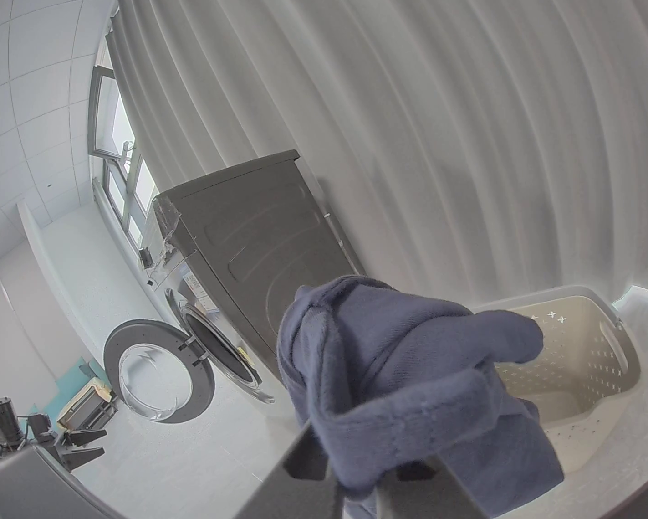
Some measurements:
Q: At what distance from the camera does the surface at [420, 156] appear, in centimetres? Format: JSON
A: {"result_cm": 64.6}
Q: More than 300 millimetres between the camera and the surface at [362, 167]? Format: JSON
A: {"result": true}
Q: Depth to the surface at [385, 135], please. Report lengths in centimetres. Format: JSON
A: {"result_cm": 62.5}
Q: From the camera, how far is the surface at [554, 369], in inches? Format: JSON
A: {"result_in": 14.4}
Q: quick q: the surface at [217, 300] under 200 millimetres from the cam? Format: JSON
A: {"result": false}
